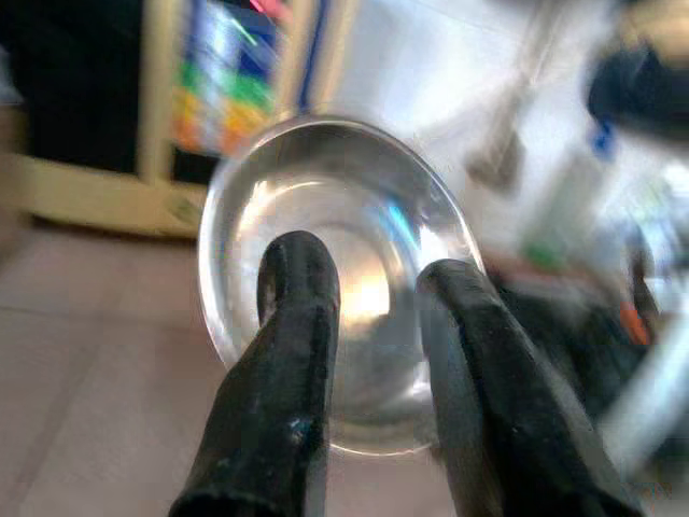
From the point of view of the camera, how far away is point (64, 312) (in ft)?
0.893

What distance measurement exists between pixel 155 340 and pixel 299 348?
240 millimetres

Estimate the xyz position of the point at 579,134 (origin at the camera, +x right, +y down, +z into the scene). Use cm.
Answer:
(32.2, -17.1, 59.4)

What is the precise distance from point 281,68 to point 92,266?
20.5cm

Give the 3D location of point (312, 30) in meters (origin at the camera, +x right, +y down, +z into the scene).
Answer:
(-0.025, -0.168, 0.318)

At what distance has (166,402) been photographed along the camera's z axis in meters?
0.235

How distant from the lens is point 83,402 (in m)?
0.221

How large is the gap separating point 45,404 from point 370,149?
0.666ft

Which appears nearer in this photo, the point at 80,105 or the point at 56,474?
the point at 56,474

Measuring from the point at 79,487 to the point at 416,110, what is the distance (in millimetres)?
494

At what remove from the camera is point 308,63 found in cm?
32.8

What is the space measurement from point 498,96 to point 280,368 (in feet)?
1.886

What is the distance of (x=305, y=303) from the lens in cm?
7.7

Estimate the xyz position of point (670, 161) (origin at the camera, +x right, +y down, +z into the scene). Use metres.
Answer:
(0.454, -0.136, 0.602)

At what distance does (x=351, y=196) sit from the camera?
0.655 feet

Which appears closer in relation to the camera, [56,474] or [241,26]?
[56,474]

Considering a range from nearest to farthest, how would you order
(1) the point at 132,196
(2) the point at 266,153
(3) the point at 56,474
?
(2) the point at 266,153 < (3) the point at 56,474 < (1) the point at 132,196

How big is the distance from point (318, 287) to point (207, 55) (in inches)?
10.98

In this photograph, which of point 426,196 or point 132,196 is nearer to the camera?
point 426,196

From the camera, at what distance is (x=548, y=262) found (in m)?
0.620

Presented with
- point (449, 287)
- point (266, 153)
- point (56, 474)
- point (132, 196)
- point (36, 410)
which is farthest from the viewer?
point (132, 196)

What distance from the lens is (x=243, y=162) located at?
152mm

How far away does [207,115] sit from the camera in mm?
321
